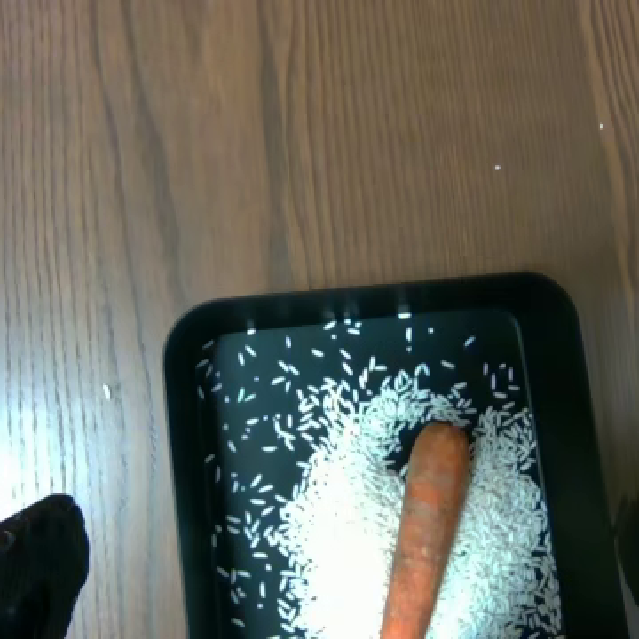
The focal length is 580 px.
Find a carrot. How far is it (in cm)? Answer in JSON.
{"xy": [441, 451], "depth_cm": 26.5}
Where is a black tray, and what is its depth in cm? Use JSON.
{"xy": [515, 309], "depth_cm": 29.9}
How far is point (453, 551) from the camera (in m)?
0.283
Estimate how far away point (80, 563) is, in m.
0.097
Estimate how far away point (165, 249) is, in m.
0.281
